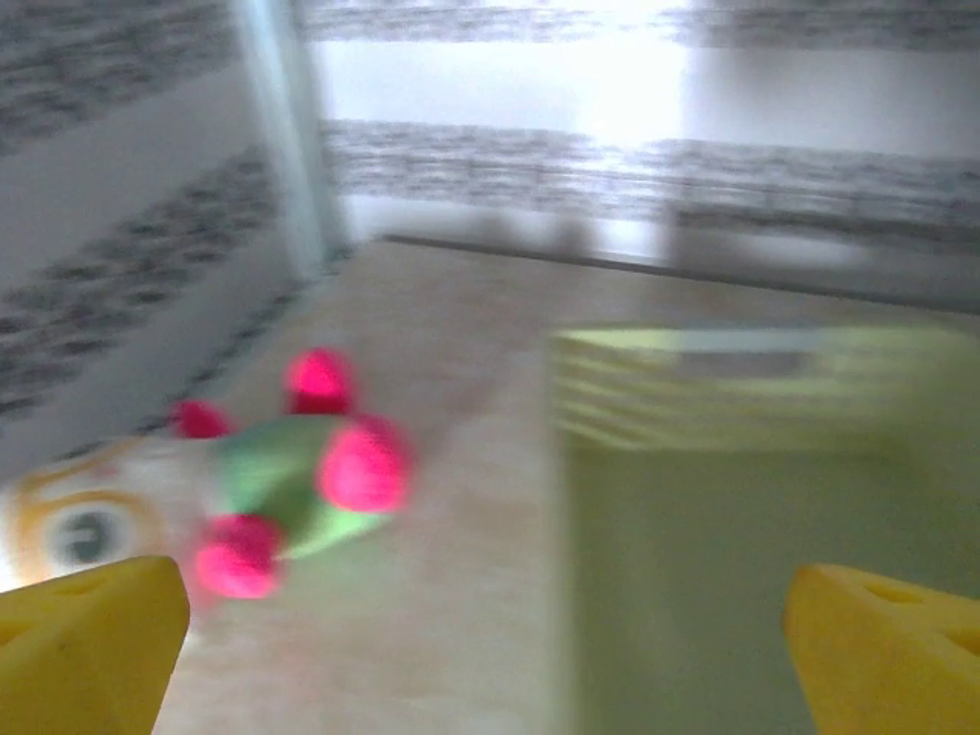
Operator: How far is the plush toy at pixel (276, 475) displaced sideways from the gripper fingers?
Robot: 9.4 centimetres left.
Operator: Question for the scene: gripper goes 30 centimetres ahead in its facing direction — is the plush toy at pixel (276, 475) still beyond it?
Robot: No.
